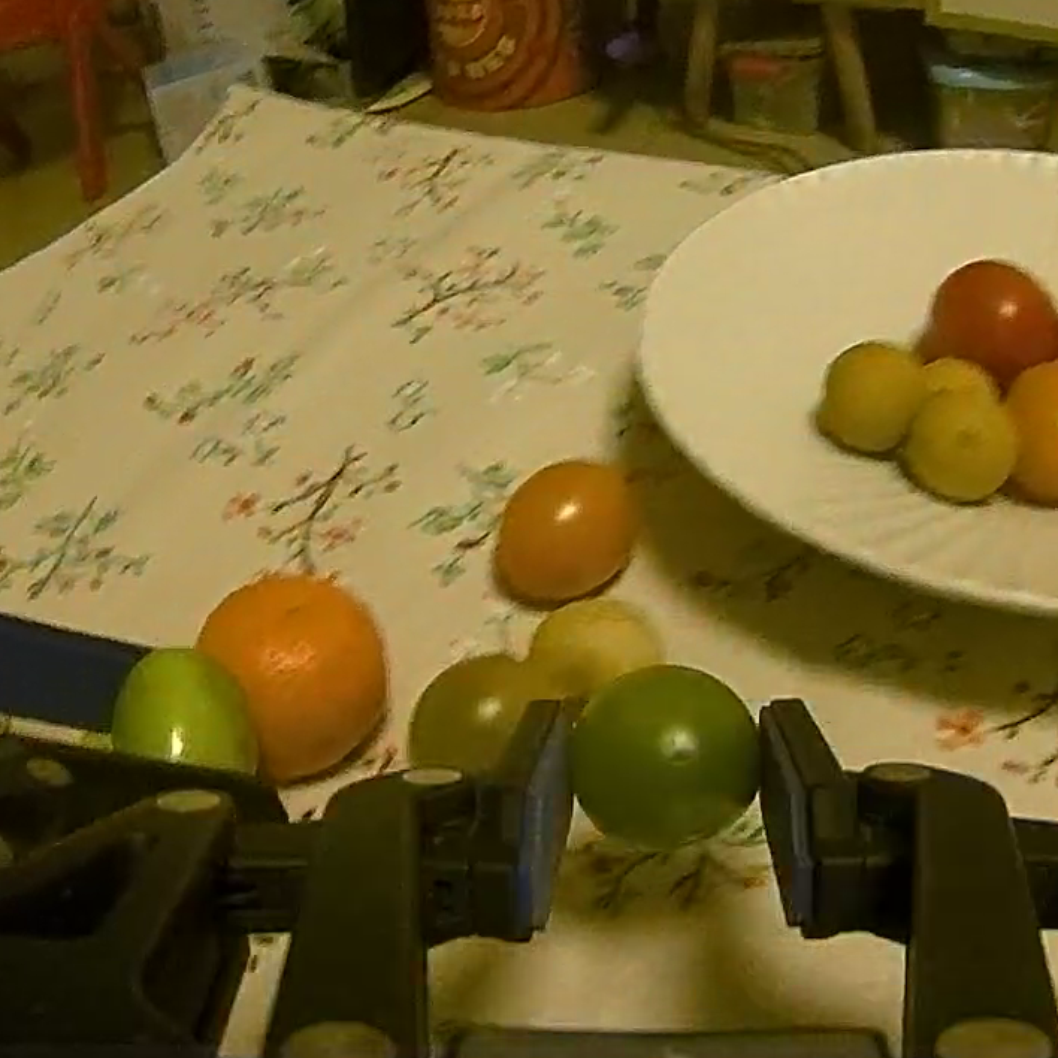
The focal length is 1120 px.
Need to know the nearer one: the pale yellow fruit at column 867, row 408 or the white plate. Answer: The pale yellow fruit, by the look of it.
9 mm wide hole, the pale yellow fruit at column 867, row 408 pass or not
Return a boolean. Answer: false
